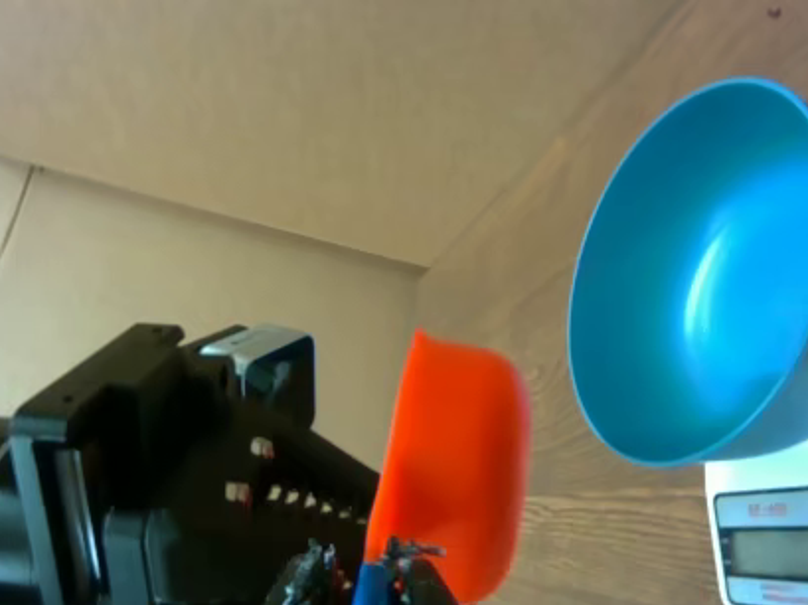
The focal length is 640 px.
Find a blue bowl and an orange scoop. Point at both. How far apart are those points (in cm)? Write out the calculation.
Blue bowl: pixel (745, 285), depth ≈ 31.7 cm
Orange scoop: pixel (455, 465), depth ≈ 11.9 cm
Offset in the image plane ≈ 17.7 cm
Depth offset = 31.7 - 11.9 = 19.8 cm
Straight-line distance = sqrt(offset in the image plane^2 + depth offset^2) = sqrt(17.7^2 + 19.8^2) = 26.6 cm
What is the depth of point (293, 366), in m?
0.232
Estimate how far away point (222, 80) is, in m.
0.641
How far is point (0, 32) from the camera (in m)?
0.610
